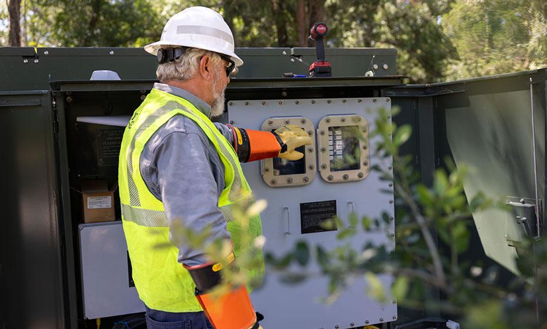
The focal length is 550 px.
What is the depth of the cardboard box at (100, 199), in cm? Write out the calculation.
Endpoints: (98, 179), (98, 222)
Actual span ~ 22.3 cm
Span in the image = 222 - 179 = 43 px
Depth = focal length * actual span / span in the image = 550 * 22.3 / 43 = 285.2 cm
